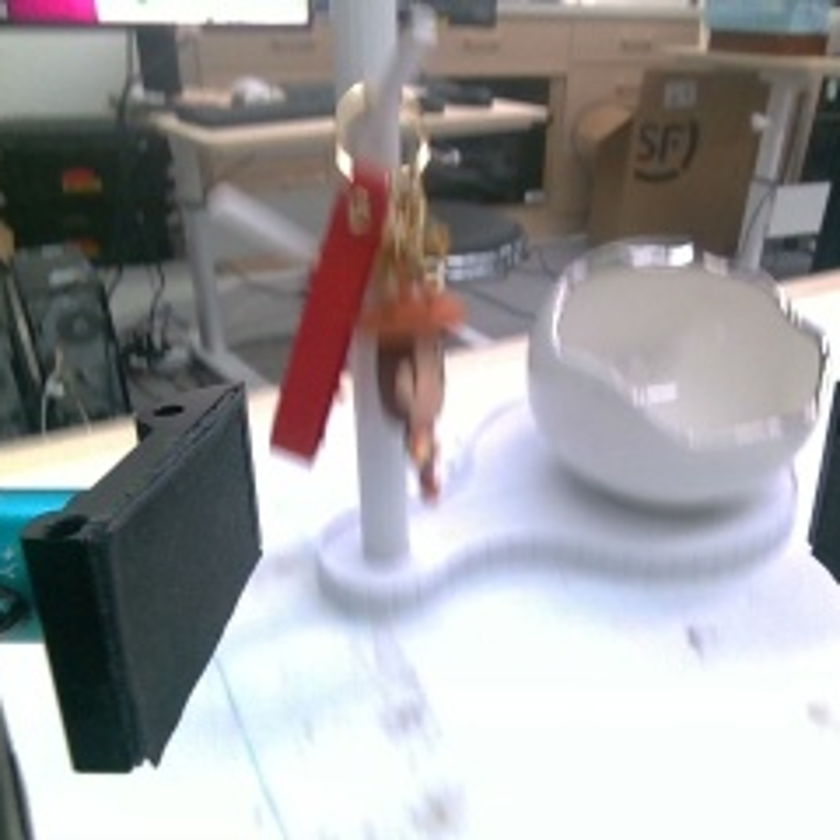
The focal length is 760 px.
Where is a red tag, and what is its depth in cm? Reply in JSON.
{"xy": [327, 316], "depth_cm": 24.8}
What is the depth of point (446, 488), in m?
0.368
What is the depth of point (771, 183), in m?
2.246
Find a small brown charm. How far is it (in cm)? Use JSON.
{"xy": [418, 351], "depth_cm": 24.5}
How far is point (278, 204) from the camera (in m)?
1.857
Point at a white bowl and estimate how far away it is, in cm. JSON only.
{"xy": [680, 372], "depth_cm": 40.3}
